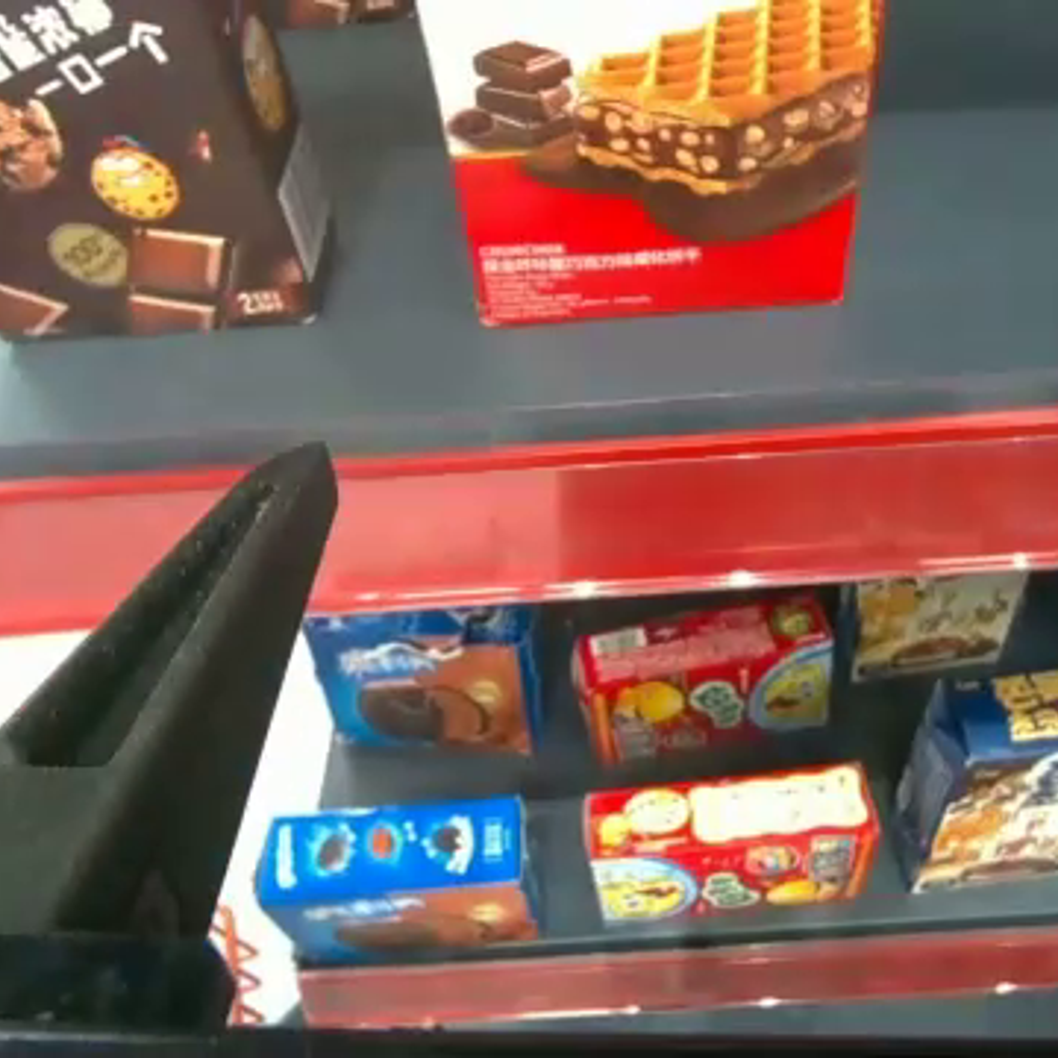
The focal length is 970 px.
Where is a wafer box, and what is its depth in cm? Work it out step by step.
Pixel: (653, 119)
Endpoints: (454, 163), (859, 163)
Size in the image = 859 - 454 = 405 px
True size ~ 9.7 cm
Distance from the camera = focal length * true size / size in the image = 970 * 9.7 / 405 = 23.2 cm
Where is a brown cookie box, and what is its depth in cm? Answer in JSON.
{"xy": [80, 133], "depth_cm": 21.0}
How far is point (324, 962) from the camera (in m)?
0.510
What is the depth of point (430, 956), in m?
0.514
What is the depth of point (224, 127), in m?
0.211
